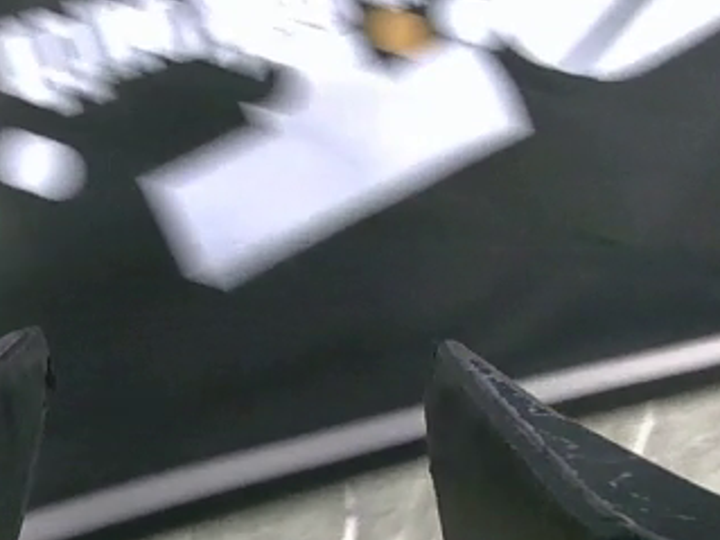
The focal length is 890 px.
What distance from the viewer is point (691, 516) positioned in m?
0.082

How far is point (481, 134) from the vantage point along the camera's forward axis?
0.239 metres

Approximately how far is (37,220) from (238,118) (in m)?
0.058

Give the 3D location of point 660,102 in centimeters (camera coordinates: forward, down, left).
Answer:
(25.2, -4.6, -8.2)

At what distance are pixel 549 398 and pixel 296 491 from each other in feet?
0.257

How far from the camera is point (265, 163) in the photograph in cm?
23.0

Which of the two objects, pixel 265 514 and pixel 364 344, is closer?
pixel 364 344

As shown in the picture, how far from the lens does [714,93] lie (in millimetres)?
256

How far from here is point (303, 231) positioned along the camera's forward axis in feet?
0.771

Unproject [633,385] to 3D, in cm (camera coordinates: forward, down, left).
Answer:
(26.7, 3.3, -7.9)

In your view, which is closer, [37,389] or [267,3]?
[37,389]

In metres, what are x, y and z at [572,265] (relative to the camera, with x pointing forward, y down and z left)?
(0.252, -0.001, -0.058)

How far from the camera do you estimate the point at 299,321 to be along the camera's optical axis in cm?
23.9

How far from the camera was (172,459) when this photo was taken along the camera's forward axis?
0.240 metres

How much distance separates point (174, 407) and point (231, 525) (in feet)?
0.162

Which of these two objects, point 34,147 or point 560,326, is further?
point 560,326

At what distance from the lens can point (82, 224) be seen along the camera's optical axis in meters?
0.223

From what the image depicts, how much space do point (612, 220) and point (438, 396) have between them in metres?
0.127

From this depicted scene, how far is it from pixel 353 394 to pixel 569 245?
7.3 cm

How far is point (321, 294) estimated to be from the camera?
0.784 feet

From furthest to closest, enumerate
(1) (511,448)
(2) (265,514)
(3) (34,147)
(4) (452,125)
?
(2) (265,514) > (4) (452,125) > (3) (34,147) > (1) (511,448)

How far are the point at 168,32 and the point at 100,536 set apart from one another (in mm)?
140

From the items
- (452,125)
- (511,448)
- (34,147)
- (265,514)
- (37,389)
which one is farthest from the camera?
(265,514)
